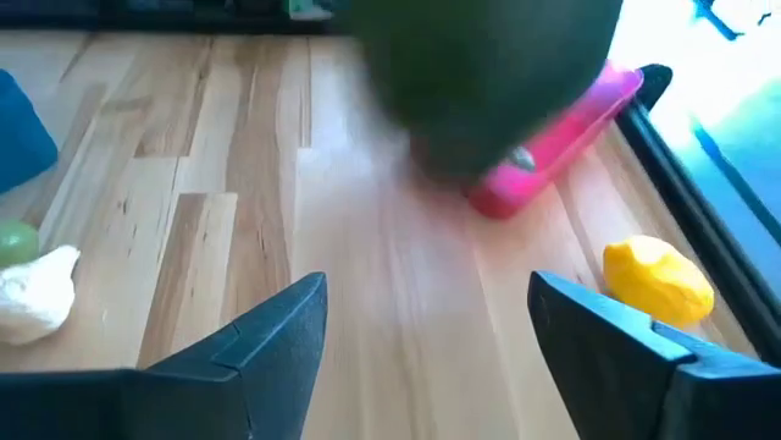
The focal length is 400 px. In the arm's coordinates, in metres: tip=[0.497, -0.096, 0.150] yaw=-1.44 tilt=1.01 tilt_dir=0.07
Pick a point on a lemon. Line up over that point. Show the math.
Lemon: pixel (654, 279)
Where the gripper would land: (391, 411)
Error right in the picture ≈ 0.164 m
Error up in the picture ≈ 0.072 m
Picture right, in the arm's axes = (cos(yaw), sin(yaw)) = (cos(-1.44), sin(-1.44)) = (0.130, -0.991)
Picture up, in the arm's axes = (-sin(yaw), cos(yaw)) = (0.991, 0.130)
Move = error right · picture right + error up · picture up = 0.164 · (0.130, -0.991) + 0.072 · (0.991, 0.130) = (0.093, -0.153) m
Goal = tip + move = (0.497, -0.096) + (0.093, -0.153) = (0.590, -0.249) m
Length of the move = √(0.093² + (-0.153)²) = 0.179 m
Lined up before moving (within 0.02 m)? 0.179 ≥ 0.02, so no
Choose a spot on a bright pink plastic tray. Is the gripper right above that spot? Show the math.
Bright pink plastic tray: pixel (510, 185)
Where the gripper would land: (391, 411)
Error right in the picture ≈ 0.076 m
Error up in the picture ≈ 0.135 m
Picture right, in the arm's axes = (cos(yaw), sin(yaw)) = (cos(-1.44), sin(-1.44)) = (0.130, -0.991)
Picture up, in the arm's axes = (-sin(yaw), cos(yaw)) = (0.991, 0.130)
Move = error right · picture right + error up · picture up = 0.076 · (0.130, -0.991) + 0.135 · (0.991, 0.130) = (0.144, -0.058) m
Goal = tip + move = (0.497, -0.096) + (0.144, -0.058) = (0.641, -0.154) m
Length of the move = √(0.144² + (-0.058)²) = 0.155 m
Lined up (within 0.02 m)? 0.155 ≥ 0.02, so no
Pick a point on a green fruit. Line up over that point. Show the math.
Green fruit: pixel (17, 232)
Where the gripper would land: (391, 411)
Error right in the picture ≈ -0.233 m
Error up in the picture ≈ 0.088 m
Picture right, in the arm's axes = (cos(yaw), sin(yaw)) = (cos(-1.44), sin(-1.44)) = (0.130, -0.991)
Picture up, in the arm's axes = (-sin(yaw), cos(yaw)) = (0.991, 0.130)
Move = error right · picture right + error up · picture up = -0.233 · (0.130, -0.991) + 0.088 · (0.991, 0.130) = (0.057, 0.242) m
Goal = tip + move = (0.497, -0.096) + (0.057, 0.242) = (0.554, 0.146) m
Length of the move = √(0.057² + 0.242²) = 0.249 m
Lined up before moving (within 0.02 m)? 0.249 ≥ 0.02, so no
